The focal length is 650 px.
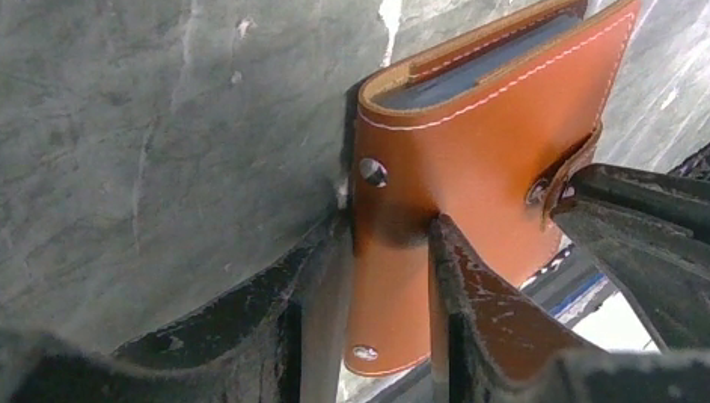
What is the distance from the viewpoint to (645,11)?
19.0 centimetres

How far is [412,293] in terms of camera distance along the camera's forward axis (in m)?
0.17

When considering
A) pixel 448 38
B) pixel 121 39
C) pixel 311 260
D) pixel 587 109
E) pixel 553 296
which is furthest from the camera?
pixel 553 296

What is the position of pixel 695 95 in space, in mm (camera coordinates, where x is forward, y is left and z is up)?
(284, -158, 48)

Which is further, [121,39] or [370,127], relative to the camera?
[370,127]

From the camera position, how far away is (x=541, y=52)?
0.13m

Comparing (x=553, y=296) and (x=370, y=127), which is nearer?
(x=370, y=127)

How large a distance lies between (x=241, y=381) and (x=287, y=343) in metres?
0.02

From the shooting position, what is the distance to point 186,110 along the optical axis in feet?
0.34

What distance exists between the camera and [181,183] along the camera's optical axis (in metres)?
0.11

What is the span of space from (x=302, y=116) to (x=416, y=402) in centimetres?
19.6

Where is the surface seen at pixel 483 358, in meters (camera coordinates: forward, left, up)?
(0.070, -0.014, -0.017)

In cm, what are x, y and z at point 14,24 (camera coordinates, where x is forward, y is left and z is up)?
(7.7, 3.9, 2.1)

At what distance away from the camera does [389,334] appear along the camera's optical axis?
181 millimetres

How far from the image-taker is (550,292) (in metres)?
0.33

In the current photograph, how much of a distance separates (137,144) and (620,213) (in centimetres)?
10.9

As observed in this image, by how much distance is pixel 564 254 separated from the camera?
305mm

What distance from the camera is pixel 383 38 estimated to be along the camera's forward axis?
0.12 meters

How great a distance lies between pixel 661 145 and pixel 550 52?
0.20 m

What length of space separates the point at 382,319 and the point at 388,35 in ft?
0.27

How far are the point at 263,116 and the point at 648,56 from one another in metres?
0.16

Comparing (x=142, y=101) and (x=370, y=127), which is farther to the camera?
(x=370, y=127)

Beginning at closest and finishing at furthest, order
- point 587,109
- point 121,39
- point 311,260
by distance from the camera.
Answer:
1. point 121,39
2. point 311,260
3. point 587,109
